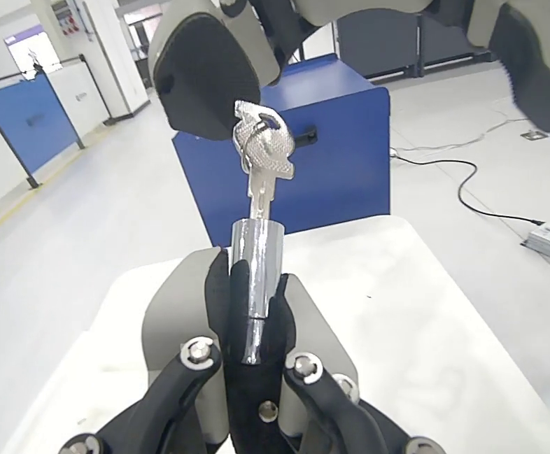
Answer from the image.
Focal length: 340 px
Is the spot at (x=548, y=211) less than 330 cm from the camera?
yes
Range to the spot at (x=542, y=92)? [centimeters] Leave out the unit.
10.5
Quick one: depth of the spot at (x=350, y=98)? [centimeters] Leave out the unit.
64.0
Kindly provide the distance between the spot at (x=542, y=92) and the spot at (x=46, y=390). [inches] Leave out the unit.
21.5
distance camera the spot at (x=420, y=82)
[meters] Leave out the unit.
3.986
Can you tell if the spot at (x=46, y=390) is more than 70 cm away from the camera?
no
